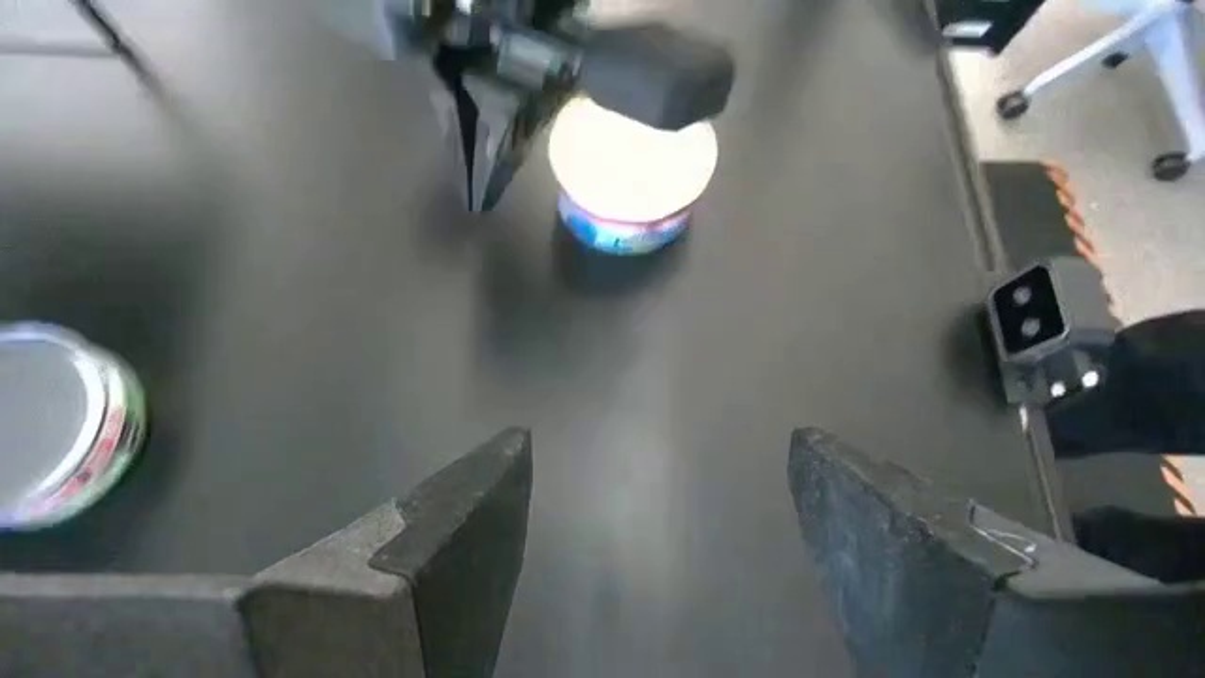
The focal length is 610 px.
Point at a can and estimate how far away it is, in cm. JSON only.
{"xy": [55, 424], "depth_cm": 26.0}
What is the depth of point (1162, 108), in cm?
149.8
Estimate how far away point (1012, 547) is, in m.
0.063
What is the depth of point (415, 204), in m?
0.346
